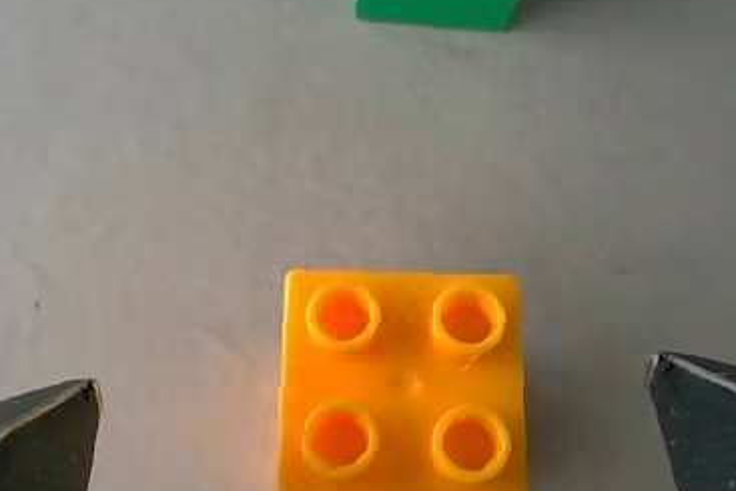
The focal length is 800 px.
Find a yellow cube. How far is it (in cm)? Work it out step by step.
Position in the image: (400, 395)
Opposite edges: (281, 397), (522, 397)
Span in the image = 522 − 281 = 241 px
Physical span ≈ 3.1 cm
Depth = focal length × physical span / span in the image = 800 × 3.1 / 241 = 10.3 cm
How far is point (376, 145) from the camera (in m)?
0.145
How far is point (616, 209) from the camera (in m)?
0.141
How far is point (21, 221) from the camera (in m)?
0.138
